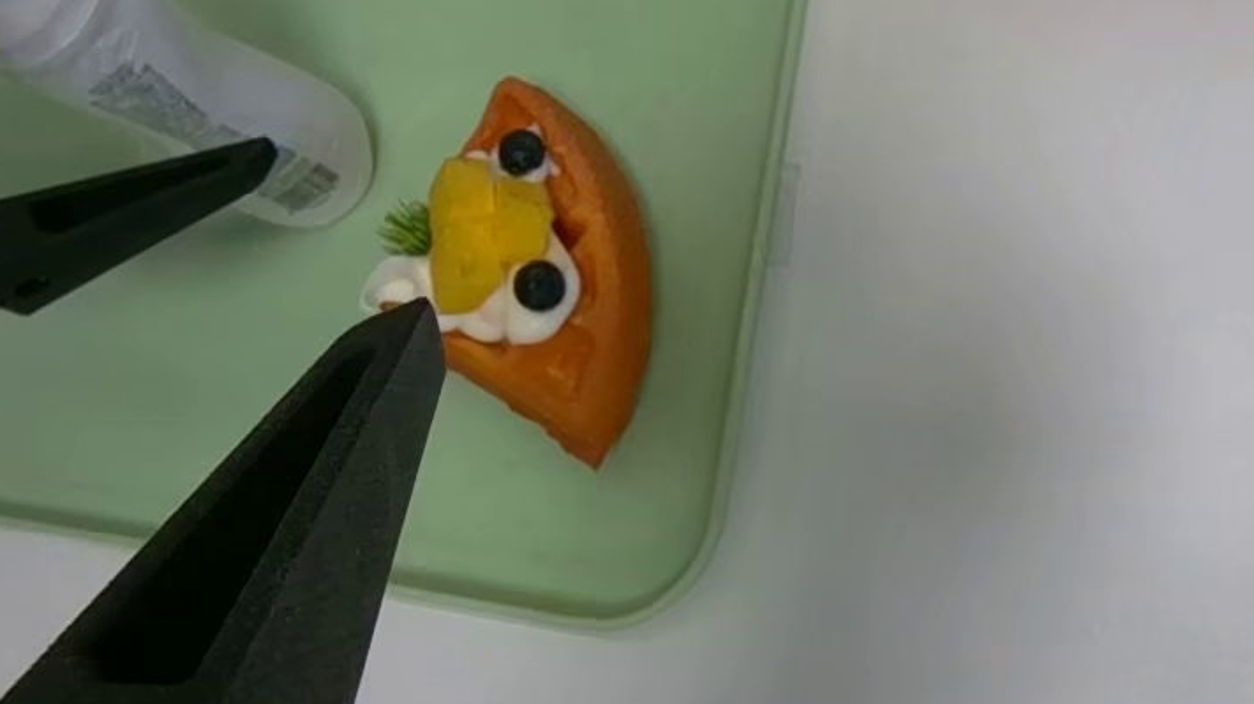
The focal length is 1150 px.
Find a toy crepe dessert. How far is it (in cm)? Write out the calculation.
Position in the image: (519, 251)
Edge pixels: (433, 183), (650, 338)
Apparent span = sqrt((650 - 433)^2 + (338 - 183)^2) = 267 px
Real span: about 6.9 cm
Distance = focal length * real span / apparent span = 1150 * 6.9 / 267 = 29.7 cm
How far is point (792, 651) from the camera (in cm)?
30.9
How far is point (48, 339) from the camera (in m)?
0.389
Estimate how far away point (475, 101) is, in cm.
36.9
